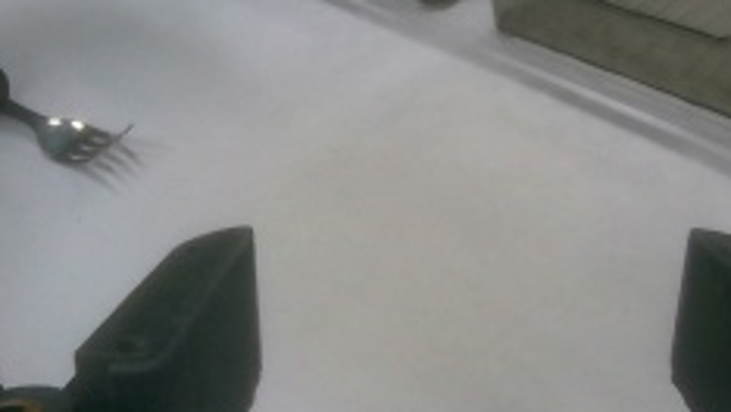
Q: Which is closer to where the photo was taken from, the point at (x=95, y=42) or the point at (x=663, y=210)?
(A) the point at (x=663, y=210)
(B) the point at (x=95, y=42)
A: (A)
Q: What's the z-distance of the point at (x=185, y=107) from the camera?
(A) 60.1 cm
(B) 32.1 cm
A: (B)
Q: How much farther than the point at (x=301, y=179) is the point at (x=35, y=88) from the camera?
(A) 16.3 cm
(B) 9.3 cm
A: (B)
